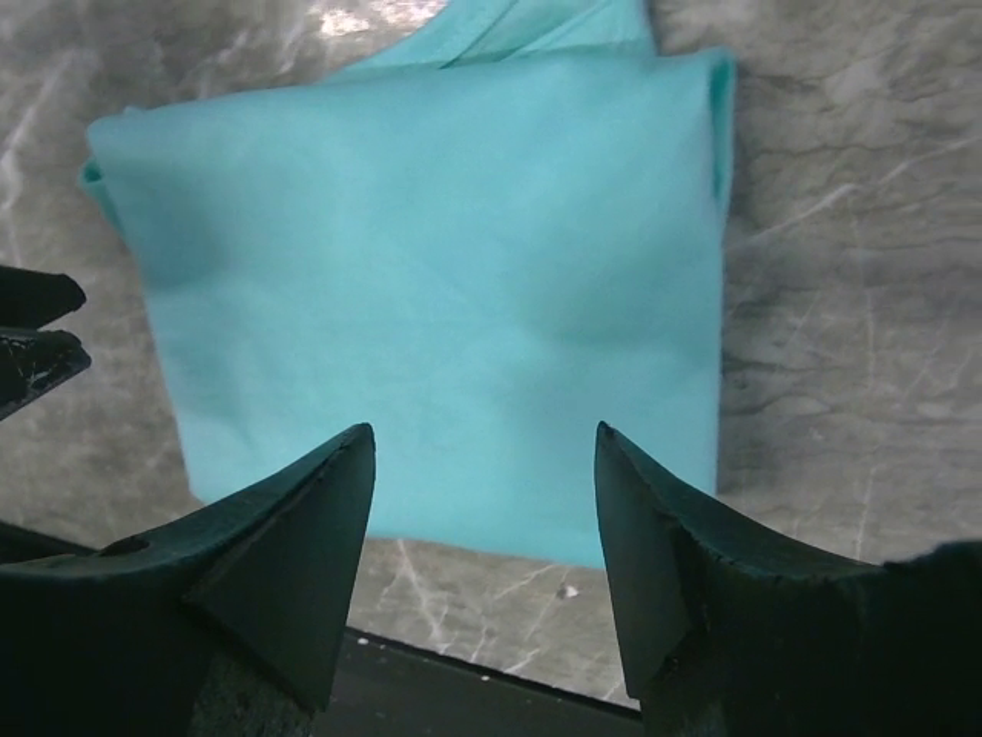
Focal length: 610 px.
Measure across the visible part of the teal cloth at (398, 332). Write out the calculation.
Physical size: about 18.1 cm
Endpoints: (388, 537), (413, 37)
Size in the image = sqrt((413 - 388)^2 + (537 - 37)^2) = 501 px
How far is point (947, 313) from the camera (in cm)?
18.5
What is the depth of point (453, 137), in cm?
18.5
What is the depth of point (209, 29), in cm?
22.7
